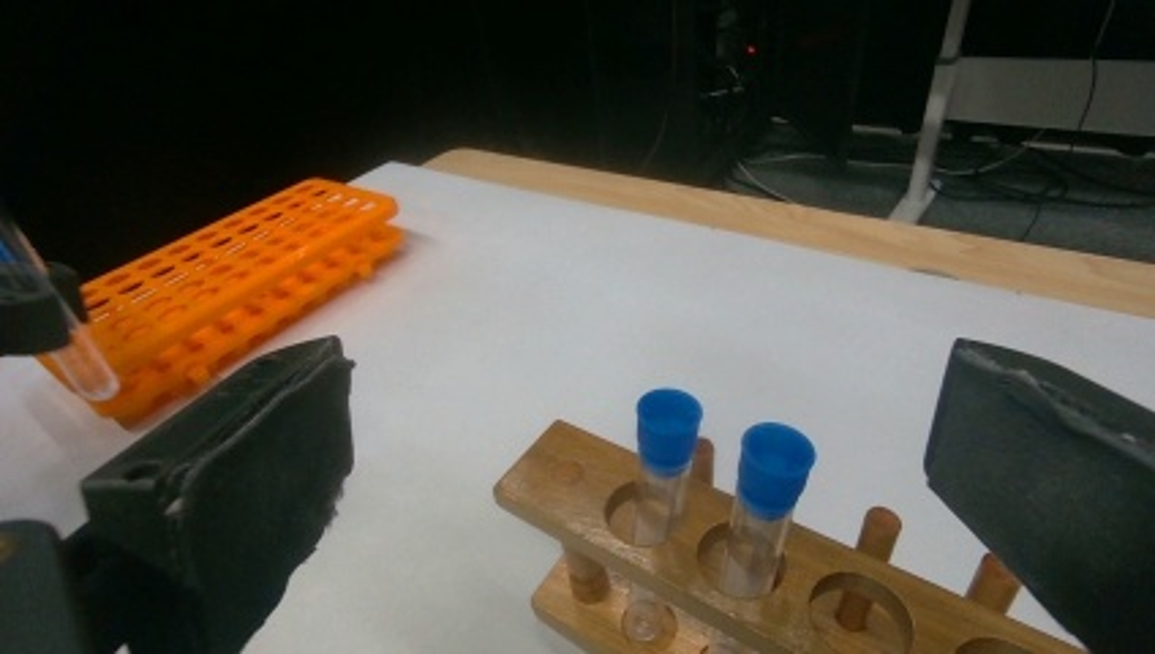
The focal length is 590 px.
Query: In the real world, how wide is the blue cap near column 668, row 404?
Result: Looks like 14mm.
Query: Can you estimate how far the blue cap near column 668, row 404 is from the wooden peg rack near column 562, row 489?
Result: Around 51mm.
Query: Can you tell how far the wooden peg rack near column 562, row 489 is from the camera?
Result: It's 180mm away.
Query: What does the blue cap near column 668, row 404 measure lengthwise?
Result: I'd say 21mm.
